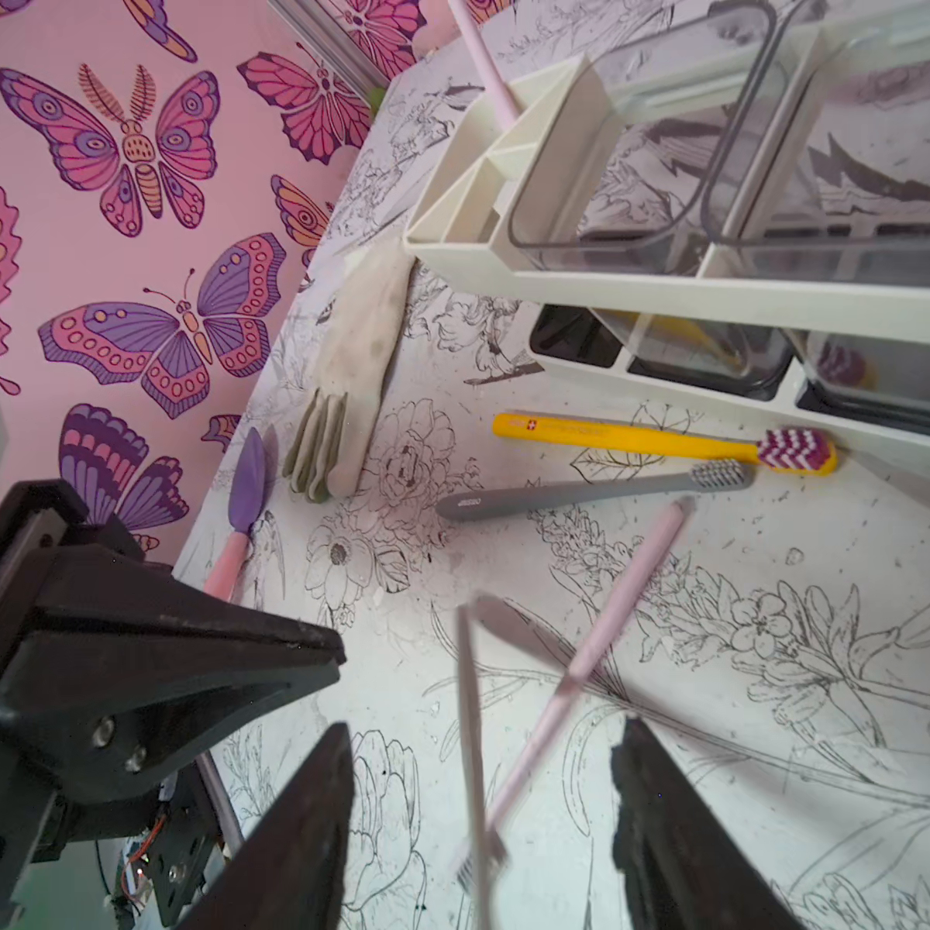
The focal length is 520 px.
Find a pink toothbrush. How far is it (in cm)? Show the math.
Position in the image: (653, 550)
Opposite edges: (489, 846), (674, 501)
Span in the image = sqrt((674 - 489)^2 + (846 - 501)^2) = 391 px
Real span ≈ 16.8 cm
Depth = focal length * real span / span in the image = 520 * 16.8 / 391 = 22.3 cm
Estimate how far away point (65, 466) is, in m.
0.610
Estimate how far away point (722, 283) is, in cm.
13.8
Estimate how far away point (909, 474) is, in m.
0.180
